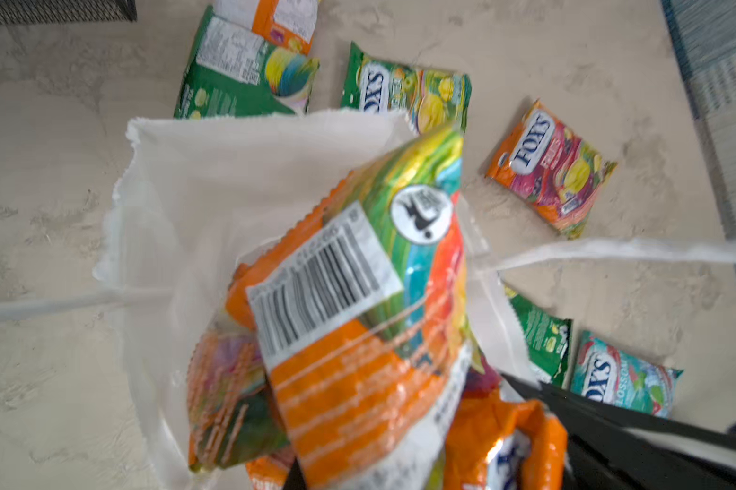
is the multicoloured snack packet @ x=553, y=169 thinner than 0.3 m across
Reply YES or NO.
YES

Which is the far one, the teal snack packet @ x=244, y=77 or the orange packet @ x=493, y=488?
teal snack packet

